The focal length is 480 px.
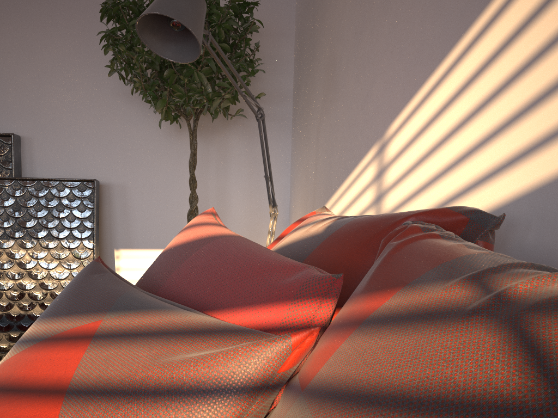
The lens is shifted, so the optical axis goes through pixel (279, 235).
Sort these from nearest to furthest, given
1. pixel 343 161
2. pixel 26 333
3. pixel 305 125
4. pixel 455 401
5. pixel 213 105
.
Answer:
pixel 455 401, pixel 26 333, pixel 343 161, pixel 213 105, pixel 305 125

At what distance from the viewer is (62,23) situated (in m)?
2.58

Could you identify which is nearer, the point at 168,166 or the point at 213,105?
the point at 213,105

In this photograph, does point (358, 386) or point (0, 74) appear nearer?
point (358, 386)

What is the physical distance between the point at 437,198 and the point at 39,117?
2346 mm

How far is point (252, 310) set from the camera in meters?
0.68

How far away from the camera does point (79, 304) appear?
0.76 m

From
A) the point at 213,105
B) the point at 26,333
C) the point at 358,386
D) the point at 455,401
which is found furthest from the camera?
the point at 213,105

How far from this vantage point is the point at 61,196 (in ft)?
8.29

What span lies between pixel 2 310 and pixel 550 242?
8.45 feet

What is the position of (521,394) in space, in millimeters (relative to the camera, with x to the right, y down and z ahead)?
(146, 96, 291)

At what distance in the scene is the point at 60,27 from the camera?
102 inches

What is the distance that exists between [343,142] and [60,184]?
158 centimetres

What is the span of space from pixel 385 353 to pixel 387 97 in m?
1.07

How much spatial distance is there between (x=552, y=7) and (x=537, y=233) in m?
0.33

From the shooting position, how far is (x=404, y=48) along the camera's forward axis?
1228 millimetres

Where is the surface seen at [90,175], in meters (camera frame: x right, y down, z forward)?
(-1.05, -0.34, 2.70)

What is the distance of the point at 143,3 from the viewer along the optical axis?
228cm

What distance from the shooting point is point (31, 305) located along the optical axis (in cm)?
251

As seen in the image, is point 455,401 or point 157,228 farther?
point 157,228

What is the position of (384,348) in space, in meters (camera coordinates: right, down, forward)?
(0.09, 0.10, 0.42)

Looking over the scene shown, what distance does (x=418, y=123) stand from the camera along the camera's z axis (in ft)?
3.74

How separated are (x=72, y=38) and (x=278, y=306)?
253 cm
